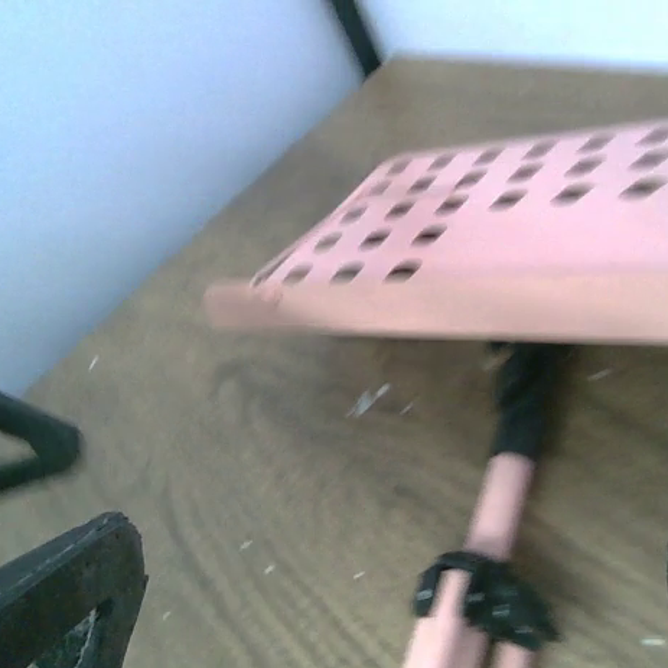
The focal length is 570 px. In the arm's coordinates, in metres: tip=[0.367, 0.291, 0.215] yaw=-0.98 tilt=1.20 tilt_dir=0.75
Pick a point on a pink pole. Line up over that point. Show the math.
Pink pole: at (446, 652)
Spot straight below the gripper: below the image
Error right in the image ≈ -0.040 m
Error up in the image ≈ 0.020 m
Image right, in the arm's axes = (cos(yaw), sin(yaw)) = (cos(-0.98), sin(-0.98)) = (0.557, -0.830)
Image up, in the arm's axes = (-sin(yaw), cos(yaw)) = (0.830, 0.557)
Move = error right * image right + error up * image up = -0.040 * (0.557, -0.830) + 0.020 * (0.830, 0.557) = (-0.006, 0.044) m
Target = tip + move = (0.367, 0.291) + (-0.006, 0.044) = (0.361, 0.335) m
Distance to move = sqrt((-0.006)^2 + 0.044^2) = 0.044 m
Already lined up (within 0.02 m)? 0.044 >= 0.02, so no
